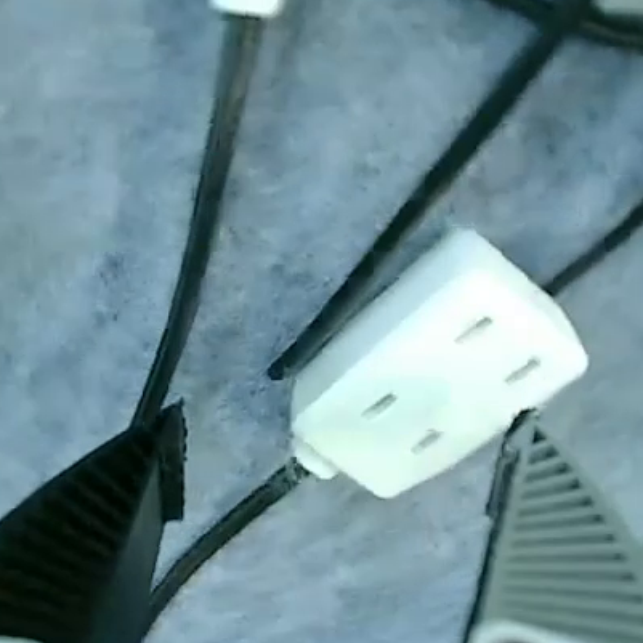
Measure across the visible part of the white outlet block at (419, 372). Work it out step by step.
Actual span: about 3.7 cm
Edge pixels: (364, 310), (483, 444)
Span in the image = sqrt((483 - 364)^2 + (444 - 310)^2) = 179 px
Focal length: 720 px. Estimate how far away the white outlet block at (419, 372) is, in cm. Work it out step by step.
Distance from the camera = focal length * actual span / span in the image = 720 * 3.7 / 179 = 14.9 cm
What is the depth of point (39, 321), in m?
0.143
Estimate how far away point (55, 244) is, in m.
0.135
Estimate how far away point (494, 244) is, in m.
0.146
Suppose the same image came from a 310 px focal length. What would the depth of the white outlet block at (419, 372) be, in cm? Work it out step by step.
Distance from the camera = focal length * actual span / span in the image = 310 * 3.7 / 179 = 6.4 cm
